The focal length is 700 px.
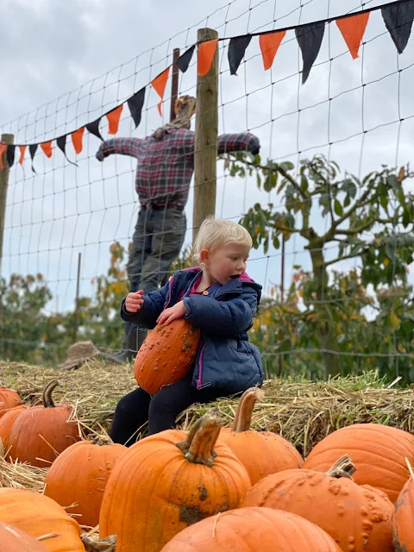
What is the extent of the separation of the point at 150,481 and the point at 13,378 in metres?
3.09

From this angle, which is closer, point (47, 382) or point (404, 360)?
point (47, 382)

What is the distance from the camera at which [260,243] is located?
632 centimetres

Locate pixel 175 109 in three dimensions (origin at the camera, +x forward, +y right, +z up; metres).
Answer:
(5.87, -0.26, 1.38)

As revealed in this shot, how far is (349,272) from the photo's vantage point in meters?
7.25

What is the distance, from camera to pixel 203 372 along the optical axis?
298 centimetres

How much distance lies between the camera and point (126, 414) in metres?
3.10

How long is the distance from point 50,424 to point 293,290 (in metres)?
5.08

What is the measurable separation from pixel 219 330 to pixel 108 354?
3.49 metres

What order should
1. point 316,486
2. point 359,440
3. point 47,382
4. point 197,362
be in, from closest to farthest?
point 316,486 → point 359,440 → point 197,362 → point 47,382

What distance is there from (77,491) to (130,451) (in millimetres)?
521

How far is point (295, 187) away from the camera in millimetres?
6785

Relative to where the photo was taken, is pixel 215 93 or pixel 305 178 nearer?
pixel 215 93

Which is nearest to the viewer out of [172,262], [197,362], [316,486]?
[316,486]

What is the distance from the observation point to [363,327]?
259 inches

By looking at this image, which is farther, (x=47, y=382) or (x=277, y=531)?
(x=47, y=382)

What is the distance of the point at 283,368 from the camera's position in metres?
7.66

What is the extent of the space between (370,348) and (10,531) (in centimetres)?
587

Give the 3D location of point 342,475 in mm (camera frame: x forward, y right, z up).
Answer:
(1549, 299, -439)

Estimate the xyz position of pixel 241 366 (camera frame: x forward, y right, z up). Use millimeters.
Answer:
(3090, 153, -395)

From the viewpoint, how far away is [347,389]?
3.03 meters

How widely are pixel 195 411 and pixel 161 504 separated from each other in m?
1.38

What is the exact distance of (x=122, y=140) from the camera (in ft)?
20.3
